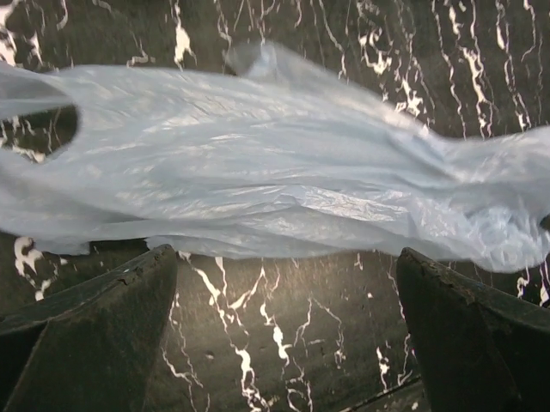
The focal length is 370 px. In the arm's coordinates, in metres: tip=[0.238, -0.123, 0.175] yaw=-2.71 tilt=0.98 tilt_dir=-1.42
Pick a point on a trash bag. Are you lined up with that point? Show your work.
Trash bag: pixel (264, 163)
Spot straight below the gripper: (221, 242)
Gap right in the image ≈ 0.026 m
Gap up in the image ≈ 0.055 m
Image right, in the arm's axes = (cos(yaw), sin(yaw)) = (cos(-2.71), sin(-2.71)) = (-0.908, -0.418)
Image up, in the arm's axes = (-sin(yaw), cos(yaw)) = (0.418, -0.908)
Move = gap right × image right + gap up × image up = 0.026 × (-0.908, -0.418) + 0.055 × (0.418, -0.908) = (-0.001, -0.061) m
New position = tip + move = (0.238, -0.123) + (-0.001, -0.061) = (0.237, -0.184) m
Distance to move = √((-0.001)² + (-0.061)²) = 0.061 m
Lined up (within 0.02 m)? 0.061 ≥ 0.02, so no
